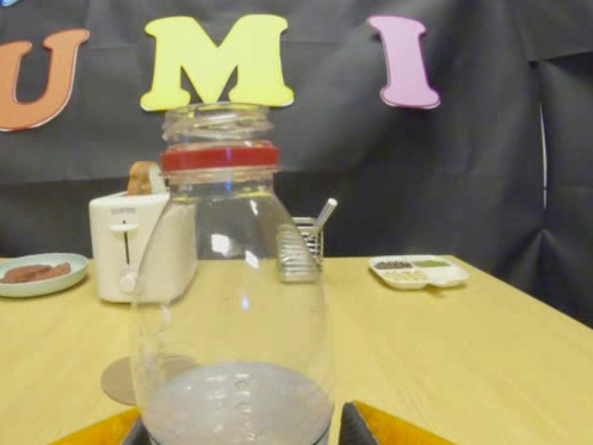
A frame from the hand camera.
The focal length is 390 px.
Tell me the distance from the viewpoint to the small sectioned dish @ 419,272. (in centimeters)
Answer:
60.4 cm
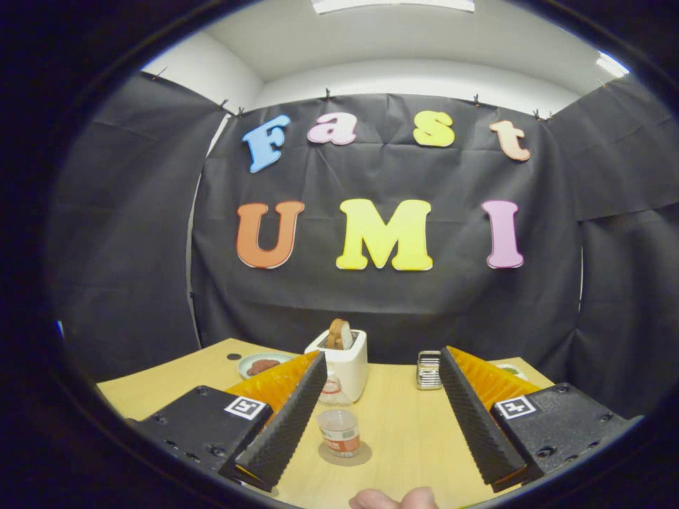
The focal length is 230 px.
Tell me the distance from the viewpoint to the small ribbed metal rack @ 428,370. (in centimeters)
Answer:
49.4 cm
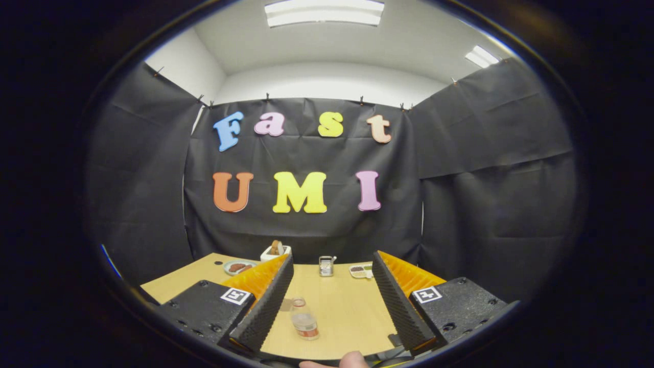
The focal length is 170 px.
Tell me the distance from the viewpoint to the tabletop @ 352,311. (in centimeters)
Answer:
43.7 cm
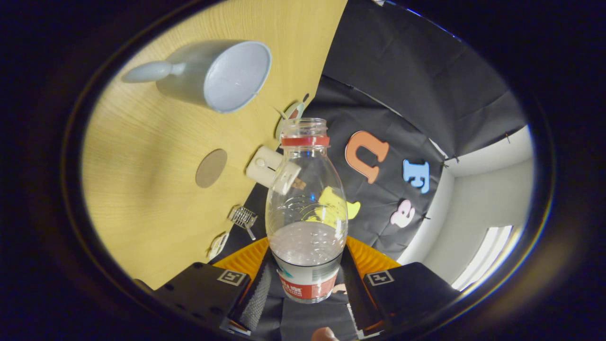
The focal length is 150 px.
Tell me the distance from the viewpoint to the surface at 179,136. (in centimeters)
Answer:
17.5 cm
